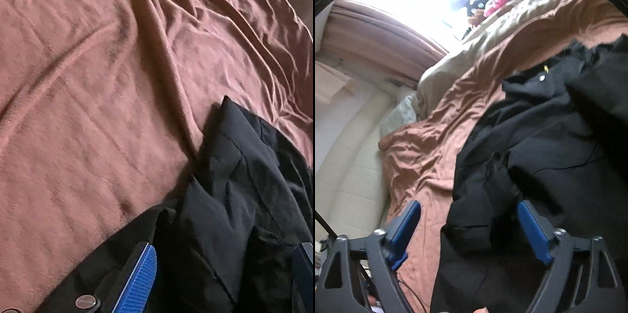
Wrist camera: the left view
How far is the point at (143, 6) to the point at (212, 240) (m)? 0.280 meters
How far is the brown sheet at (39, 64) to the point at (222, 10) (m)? 0.376 meters
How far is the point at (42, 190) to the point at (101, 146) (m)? 0.064 meters
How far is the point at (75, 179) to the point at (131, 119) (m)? 0.083 meters
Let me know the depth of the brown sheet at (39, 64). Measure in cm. 20.7 centimeters
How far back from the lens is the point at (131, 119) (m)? 0.255 meters
